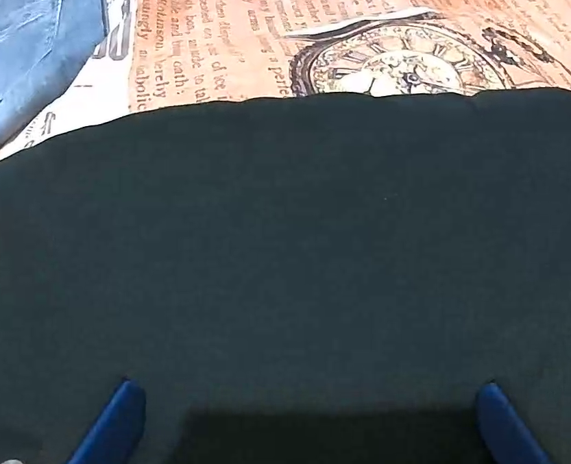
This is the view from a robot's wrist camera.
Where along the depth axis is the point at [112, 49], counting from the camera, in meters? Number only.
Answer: 0.24
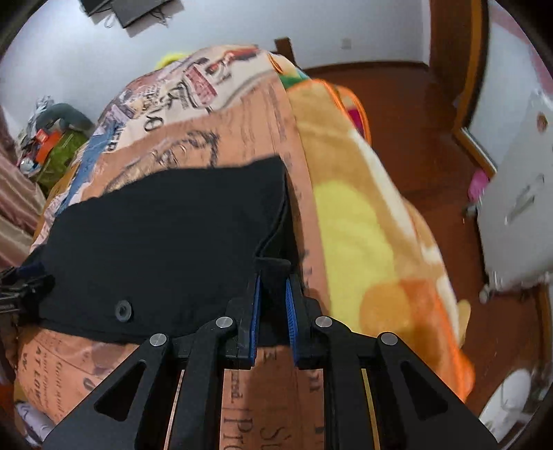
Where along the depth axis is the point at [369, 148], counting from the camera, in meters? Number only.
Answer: 0.21
